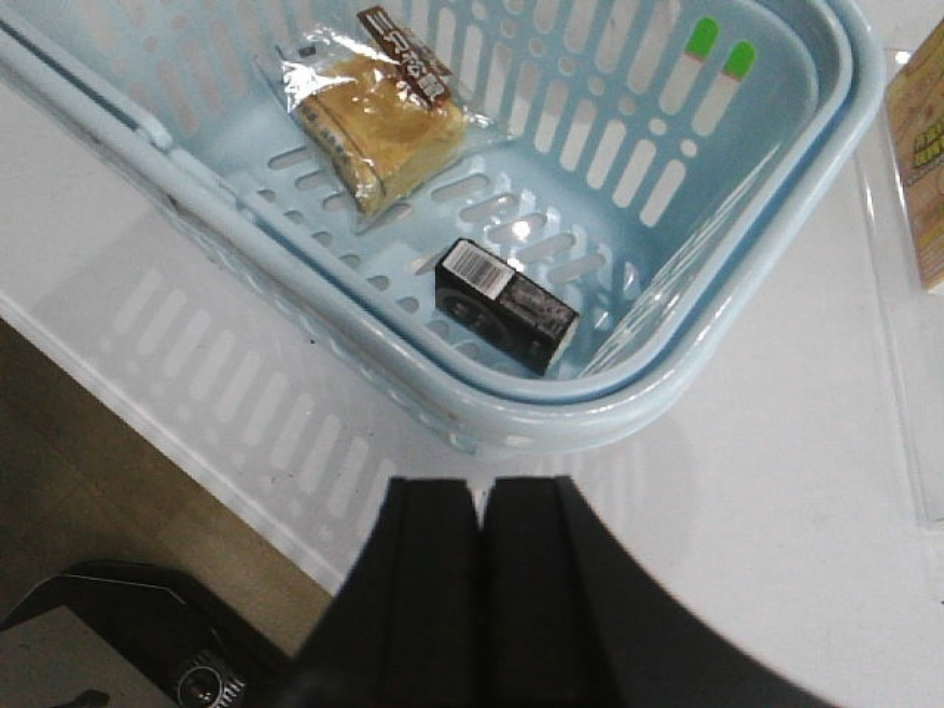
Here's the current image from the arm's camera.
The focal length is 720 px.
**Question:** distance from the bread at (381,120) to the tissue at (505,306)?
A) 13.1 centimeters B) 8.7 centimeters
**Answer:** A)

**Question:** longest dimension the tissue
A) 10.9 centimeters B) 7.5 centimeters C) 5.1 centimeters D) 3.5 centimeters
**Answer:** B)

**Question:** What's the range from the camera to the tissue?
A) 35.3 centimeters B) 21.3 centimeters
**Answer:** A)

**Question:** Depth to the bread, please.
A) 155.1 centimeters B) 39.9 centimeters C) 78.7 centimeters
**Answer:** B)

